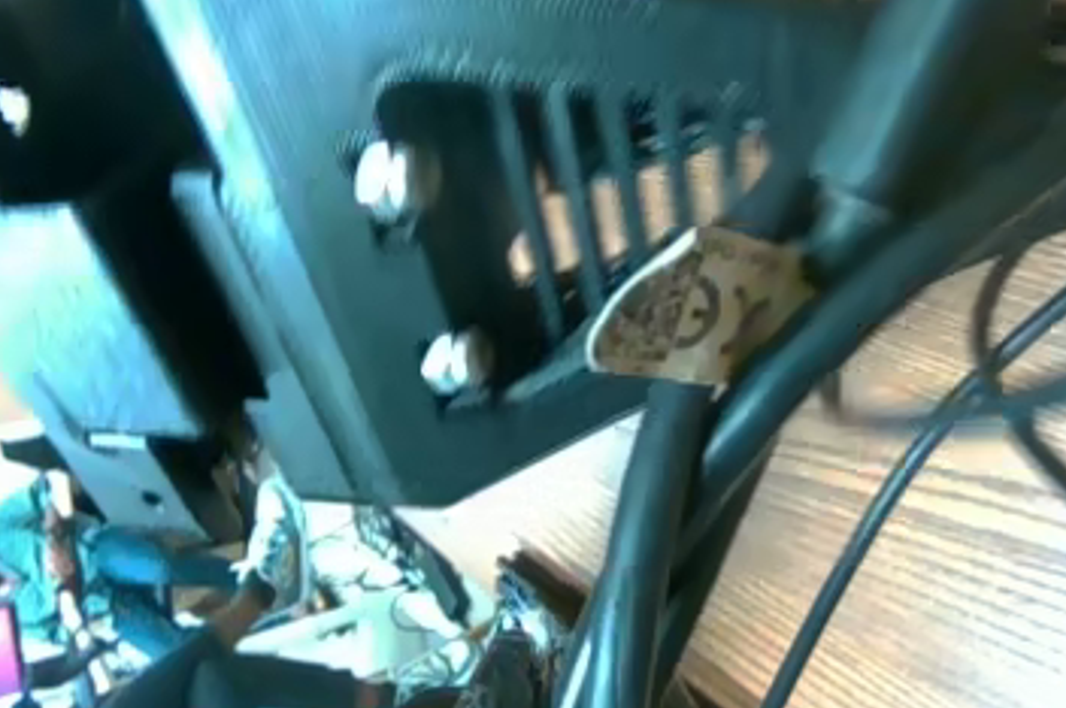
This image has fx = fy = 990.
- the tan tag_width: 16mm
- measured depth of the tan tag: 81mm
